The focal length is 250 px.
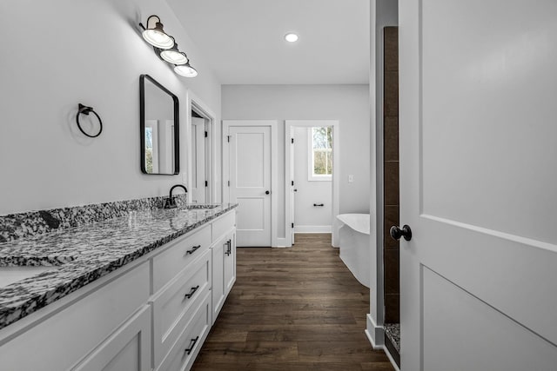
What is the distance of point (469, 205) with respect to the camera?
2.36 feet

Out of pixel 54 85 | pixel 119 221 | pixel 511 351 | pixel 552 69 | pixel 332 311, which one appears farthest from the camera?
pixel 332 311

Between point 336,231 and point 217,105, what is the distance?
9.12ft

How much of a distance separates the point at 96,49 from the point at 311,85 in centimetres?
336

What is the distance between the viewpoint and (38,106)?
3.49 ft

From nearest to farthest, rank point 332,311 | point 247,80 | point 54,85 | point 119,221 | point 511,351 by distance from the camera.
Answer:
point 511,351 → point 54,85 → point 119,221 → point 332,311 → point 247,80

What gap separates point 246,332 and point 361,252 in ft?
5.00

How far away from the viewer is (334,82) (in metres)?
4.13

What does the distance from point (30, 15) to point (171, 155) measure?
1372 mm

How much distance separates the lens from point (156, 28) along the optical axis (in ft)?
6.03

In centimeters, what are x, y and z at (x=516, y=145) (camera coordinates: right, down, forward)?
(54, -9, 57)

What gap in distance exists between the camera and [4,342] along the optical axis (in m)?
0.42

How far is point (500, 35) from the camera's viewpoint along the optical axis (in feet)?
1.99

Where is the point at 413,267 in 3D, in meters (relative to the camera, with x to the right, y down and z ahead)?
(0.54, 0.32, 1.01)

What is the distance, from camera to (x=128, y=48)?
1.70 m

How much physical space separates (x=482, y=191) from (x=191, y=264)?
1281mm

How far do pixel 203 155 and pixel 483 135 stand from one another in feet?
11.4

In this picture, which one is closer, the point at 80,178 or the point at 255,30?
the point at 80,178

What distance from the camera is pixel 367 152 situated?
14.1ft

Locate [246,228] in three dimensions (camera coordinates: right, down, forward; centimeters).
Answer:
(-53, 73, 426)

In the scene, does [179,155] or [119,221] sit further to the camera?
[179,155]

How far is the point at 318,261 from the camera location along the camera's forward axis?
11.4 ft

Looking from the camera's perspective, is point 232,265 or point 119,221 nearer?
point 119,221
